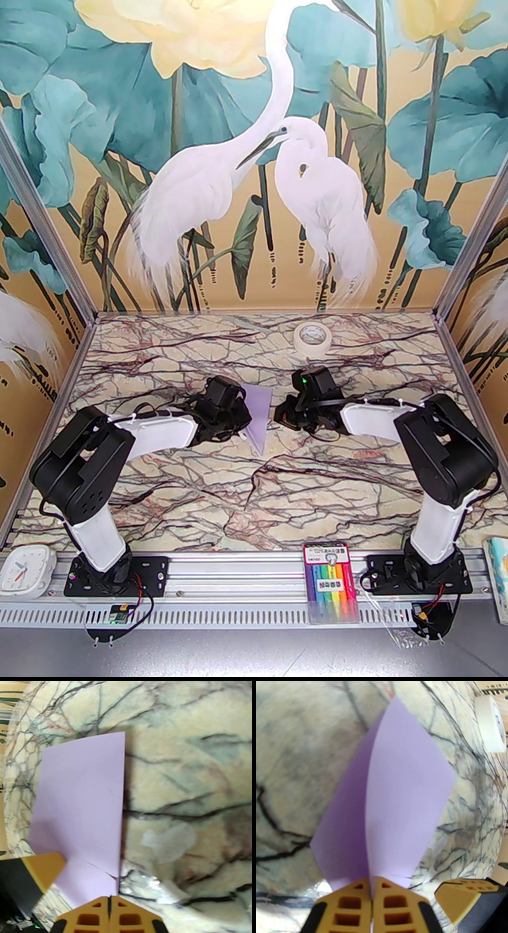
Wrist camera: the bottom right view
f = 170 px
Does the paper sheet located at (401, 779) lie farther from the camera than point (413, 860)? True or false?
False
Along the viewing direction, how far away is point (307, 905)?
8.8 centimetres
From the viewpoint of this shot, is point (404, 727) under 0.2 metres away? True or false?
True
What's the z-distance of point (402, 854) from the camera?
13.1 centimetres
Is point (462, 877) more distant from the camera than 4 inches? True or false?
True
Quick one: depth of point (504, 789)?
39.1 centimetres
